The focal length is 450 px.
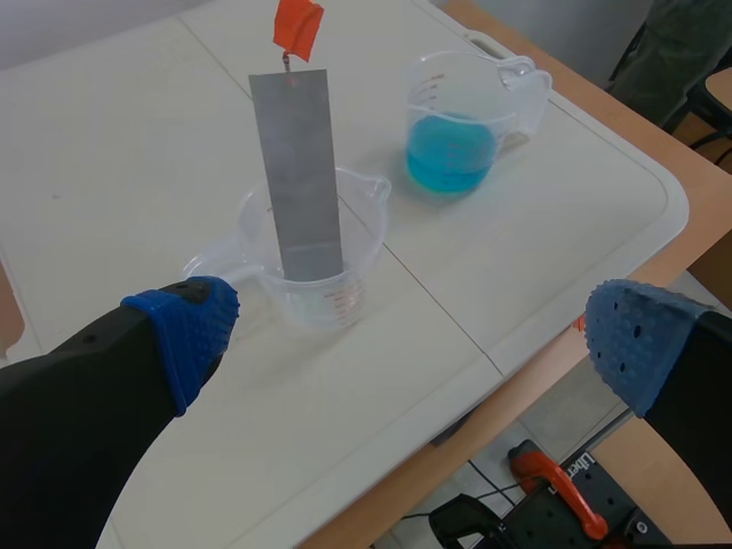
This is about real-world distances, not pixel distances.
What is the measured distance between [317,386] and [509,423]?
30.7 cm

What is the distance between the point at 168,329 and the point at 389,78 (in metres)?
0.45

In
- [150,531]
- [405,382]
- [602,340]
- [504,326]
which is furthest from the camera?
[504,326]

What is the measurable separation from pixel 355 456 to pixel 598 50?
151.3 cm

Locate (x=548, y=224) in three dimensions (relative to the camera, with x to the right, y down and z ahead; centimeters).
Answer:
(15.2, -5.0, 38.1)

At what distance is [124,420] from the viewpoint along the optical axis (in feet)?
0.26

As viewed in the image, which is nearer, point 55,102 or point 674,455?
point 55,102

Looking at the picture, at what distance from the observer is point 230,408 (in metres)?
0.29

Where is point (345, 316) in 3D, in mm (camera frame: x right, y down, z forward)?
(-17, 24, 323)

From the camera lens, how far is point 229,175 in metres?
0.40

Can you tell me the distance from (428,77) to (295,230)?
18.9 centimetres

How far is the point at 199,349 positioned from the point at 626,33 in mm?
1703

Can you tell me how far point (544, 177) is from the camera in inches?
16.08

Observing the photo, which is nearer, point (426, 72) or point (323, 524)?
point (323, 524)

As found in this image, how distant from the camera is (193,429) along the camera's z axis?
0.29 meters

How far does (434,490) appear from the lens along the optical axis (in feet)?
1.58

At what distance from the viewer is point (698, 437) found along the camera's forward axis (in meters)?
0.08

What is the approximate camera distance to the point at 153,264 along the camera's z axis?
346 millimetres

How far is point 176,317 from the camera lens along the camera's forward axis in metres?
0.09

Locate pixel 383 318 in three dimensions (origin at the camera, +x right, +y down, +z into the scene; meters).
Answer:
(0.010, 0.026, 0.334)

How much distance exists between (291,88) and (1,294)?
26.9 cm

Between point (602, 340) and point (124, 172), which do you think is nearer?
point (602, 340)

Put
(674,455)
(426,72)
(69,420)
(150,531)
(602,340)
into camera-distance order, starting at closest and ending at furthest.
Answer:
(69,420)
(602,340)
(150,531)
(426,72)
(674,455)
